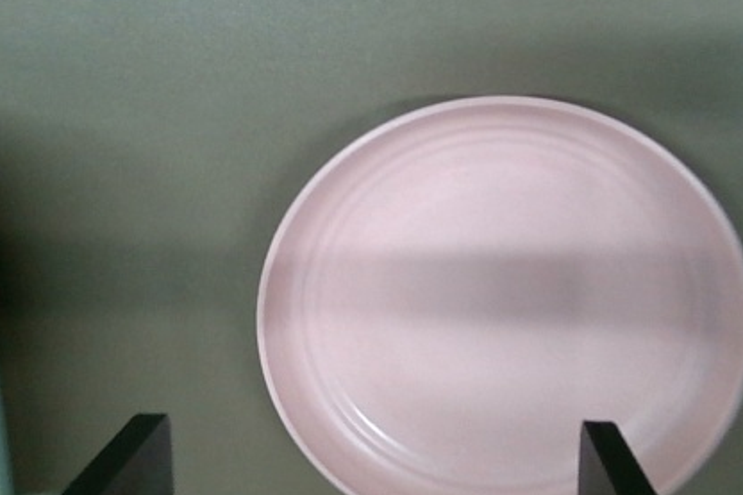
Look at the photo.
### how far is the pink plate at (508, 317) away from the gripper tips
Give it in mm.
144 mm

